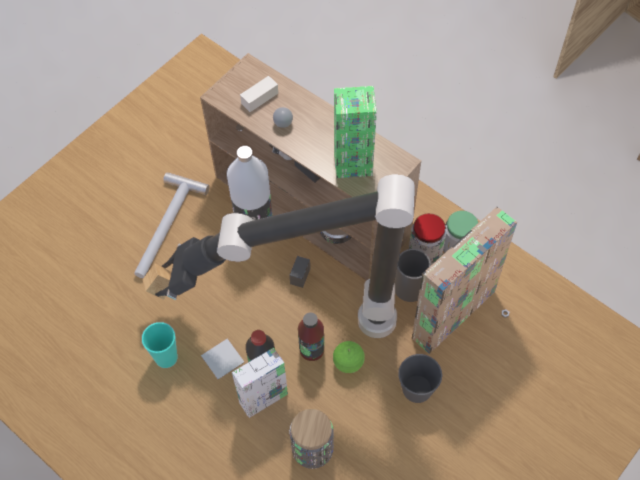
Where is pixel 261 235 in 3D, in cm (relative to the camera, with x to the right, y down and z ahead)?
(-11.1, -0.9, 179.7)

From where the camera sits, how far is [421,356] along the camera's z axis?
77.92 inches

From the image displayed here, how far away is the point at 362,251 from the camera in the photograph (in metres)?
2.19

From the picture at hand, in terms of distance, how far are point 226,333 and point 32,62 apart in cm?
180.9

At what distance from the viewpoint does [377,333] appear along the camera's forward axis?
206.3 centimetres

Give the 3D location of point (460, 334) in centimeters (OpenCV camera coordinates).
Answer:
(31.1, 20.9, 208.9)

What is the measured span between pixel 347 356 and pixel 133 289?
1.728 feet

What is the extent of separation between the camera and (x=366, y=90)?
1.77 meters

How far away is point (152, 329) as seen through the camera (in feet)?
6.57

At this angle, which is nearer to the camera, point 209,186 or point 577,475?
point 577,475

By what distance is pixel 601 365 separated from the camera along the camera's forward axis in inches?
80.63

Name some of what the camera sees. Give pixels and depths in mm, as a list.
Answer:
- bottle [311,337]: 1963 mm
- cup [161,341]: 2053 mm

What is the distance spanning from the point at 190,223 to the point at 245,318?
28.7 cm

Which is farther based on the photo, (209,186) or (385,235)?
(209,186)

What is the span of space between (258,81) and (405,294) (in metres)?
0.57

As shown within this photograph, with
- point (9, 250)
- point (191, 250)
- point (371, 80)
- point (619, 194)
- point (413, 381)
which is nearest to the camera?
point (191, 250)

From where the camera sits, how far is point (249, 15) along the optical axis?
3.55m

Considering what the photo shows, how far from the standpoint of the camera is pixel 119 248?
2.21 meters
